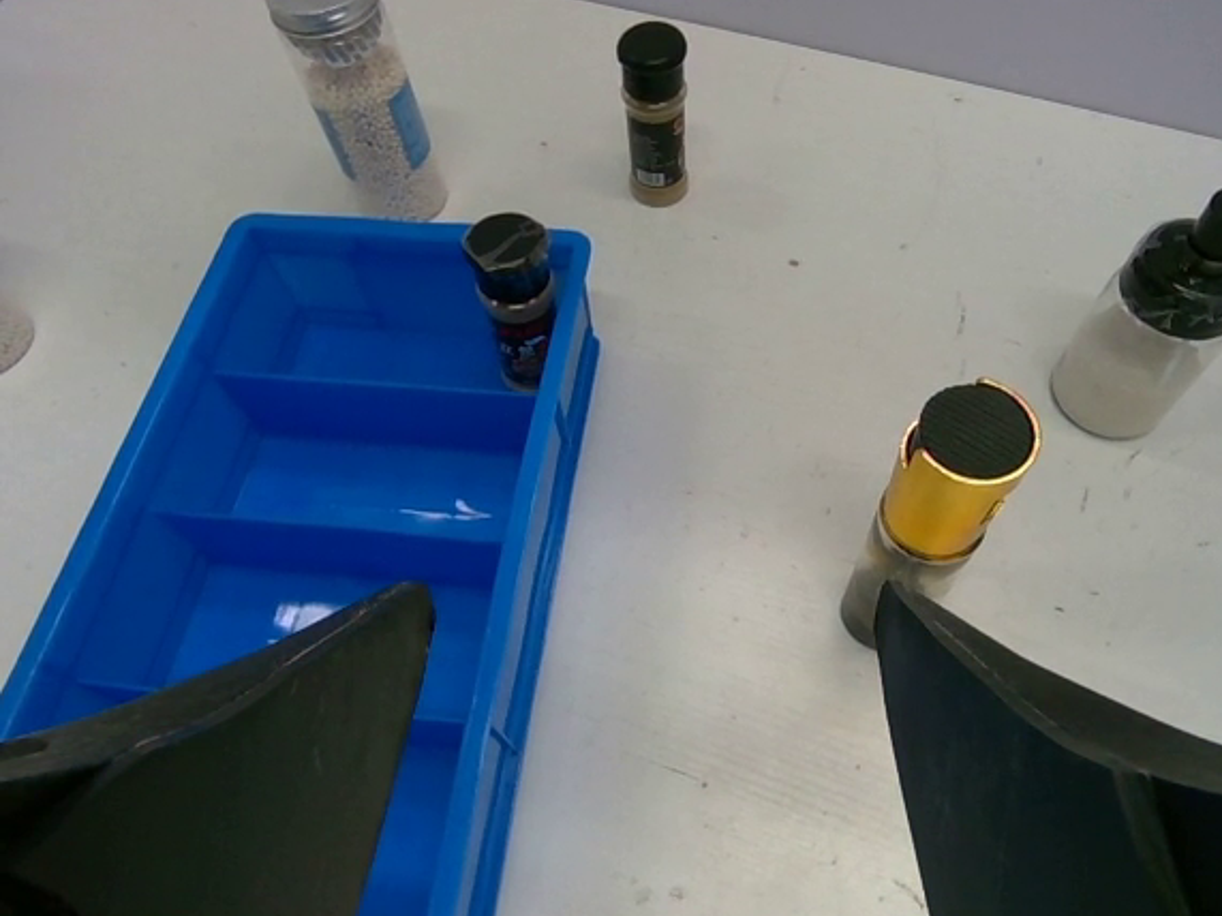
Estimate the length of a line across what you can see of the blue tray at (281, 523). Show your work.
Actual size ≈ 21.0 cm
Edges: (82, 529), (549, 617)
Size in the image = √((549 - 82)² + (617 - 529)²) = 475 px
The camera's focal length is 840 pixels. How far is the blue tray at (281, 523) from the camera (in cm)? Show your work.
Distance = focal length · actual size / size in the image = 840 · 21.0 / 475 = 37.1 cm
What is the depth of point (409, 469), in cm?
46.7
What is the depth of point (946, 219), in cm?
55.6
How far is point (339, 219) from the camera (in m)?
0.452
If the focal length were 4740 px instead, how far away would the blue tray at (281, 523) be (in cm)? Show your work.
Distance = focal length · actual size / size in the image = 4740 · 21.0 / 475 = 209.6 cm
